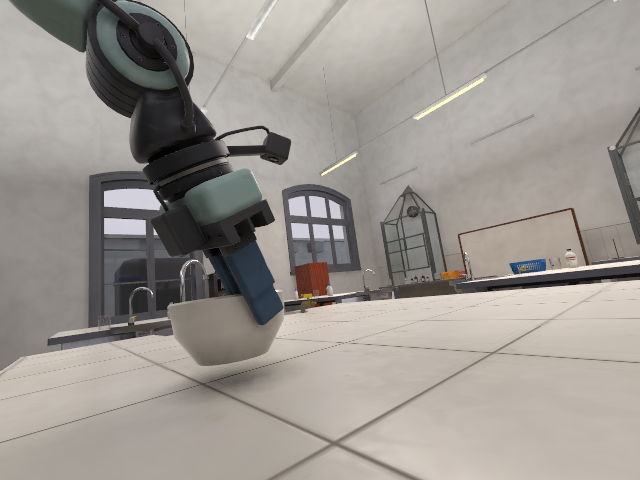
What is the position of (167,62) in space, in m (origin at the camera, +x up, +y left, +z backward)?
(0.121, 0.104, -0.205)

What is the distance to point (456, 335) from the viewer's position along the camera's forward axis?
0.381 metres

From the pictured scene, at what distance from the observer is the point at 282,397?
231mm

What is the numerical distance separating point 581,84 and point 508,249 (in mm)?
3139

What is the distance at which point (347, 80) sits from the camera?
7.946 m

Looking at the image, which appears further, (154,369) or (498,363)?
(154,369)

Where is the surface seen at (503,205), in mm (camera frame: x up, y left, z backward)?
(718, -3819, -6246)

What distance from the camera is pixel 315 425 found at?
6.88 inches

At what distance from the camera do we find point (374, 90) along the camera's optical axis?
27.876ft

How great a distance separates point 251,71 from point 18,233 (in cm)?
560.3

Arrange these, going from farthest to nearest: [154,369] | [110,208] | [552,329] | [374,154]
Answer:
[374,154] > [110,208] > [154,369] > [552,329]

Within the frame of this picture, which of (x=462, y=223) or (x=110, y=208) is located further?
(x=462, y=223)

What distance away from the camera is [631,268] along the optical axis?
1751 millimetres

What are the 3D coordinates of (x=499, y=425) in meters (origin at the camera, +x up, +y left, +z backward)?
(-0.092, -0.089, -0.148)

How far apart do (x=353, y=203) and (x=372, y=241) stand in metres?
1.255

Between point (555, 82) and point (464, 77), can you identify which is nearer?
point (555, 82)

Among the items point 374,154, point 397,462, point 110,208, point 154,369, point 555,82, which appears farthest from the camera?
point 374,154

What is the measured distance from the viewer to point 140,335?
2129mm

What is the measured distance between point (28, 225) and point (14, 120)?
5.169 ft

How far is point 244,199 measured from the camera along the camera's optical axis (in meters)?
0.236

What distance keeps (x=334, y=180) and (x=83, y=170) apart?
5535 millimetres

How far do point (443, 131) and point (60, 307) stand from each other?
8.150 metres

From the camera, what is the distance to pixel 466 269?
6.263 m
